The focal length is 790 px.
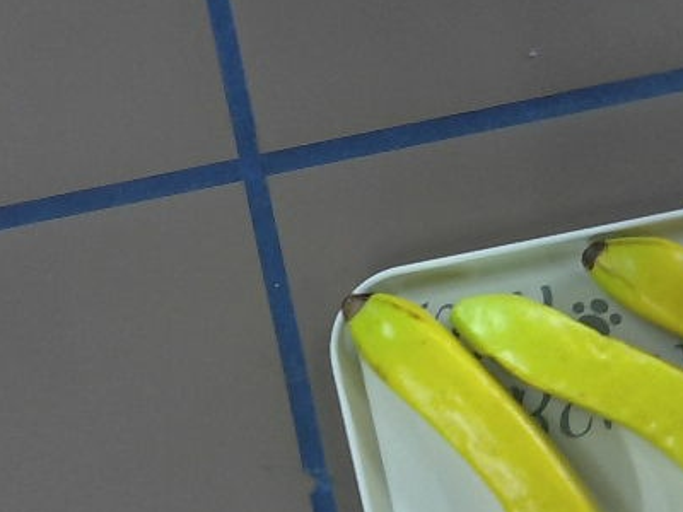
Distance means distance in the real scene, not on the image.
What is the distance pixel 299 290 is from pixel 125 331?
0.249 feet

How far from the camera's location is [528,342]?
301mm

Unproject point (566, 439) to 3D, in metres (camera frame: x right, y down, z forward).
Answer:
(0.094, 0.077, 0.328)

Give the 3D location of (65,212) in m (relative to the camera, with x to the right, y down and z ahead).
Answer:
(-0.118, -0.019, 0.343)

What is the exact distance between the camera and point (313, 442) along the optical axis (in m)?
0.331

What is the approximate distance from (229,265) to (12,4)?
149mm

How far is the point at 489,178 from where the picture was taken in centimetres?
33.8

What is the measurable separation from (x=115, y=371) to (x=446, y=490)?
148 millimetres

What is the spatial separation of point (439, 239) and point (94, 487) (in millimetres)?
179

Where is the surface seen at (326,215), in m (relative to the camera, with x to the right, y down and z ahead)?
(-0.006, -0.017, 0.339)

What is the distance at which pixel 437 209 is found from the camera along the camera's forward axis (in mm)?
338

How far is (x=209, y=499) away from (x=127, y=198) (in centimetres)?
13.2

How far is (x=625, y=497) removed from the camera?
325 mm

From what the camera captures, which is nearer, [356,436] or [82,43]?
[356,436]

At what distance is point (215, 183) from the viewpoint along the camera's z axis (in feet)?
1.120

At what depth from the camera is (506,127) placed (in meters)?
0.339

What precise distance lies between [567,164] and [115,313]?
20.2 centimetres

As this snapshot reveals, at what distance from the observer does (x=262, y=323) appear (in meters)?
0.336

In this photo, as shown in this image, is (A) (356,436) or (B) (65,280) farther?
(B) (65,280)

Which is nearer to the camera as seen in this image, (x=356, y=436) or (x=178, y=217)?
(x=356, y=436)

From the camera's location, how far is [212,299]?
0.337m
